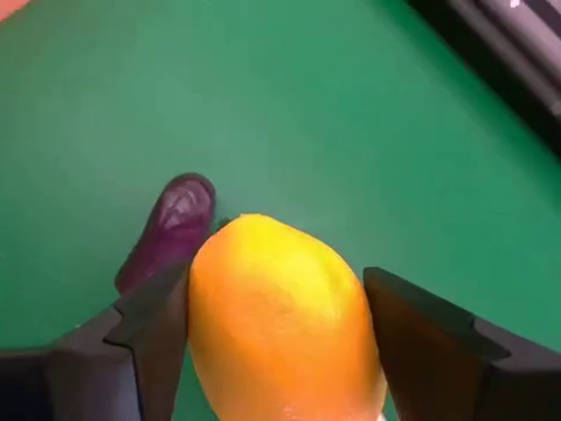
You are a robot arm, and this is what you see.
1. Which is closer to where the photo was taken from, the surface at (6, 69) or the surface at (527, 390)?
surface at (527, 390)
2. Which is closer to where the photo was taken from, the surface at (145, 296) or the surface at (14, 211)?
surface at (145, 296)
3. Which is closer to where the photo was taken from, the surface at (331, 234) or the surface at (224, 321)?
surface at (224, 321)
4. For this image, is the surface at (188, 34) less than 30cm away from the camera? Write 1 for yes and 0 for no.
1
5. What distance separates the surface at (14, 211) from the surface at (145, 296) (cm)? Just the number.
11.5
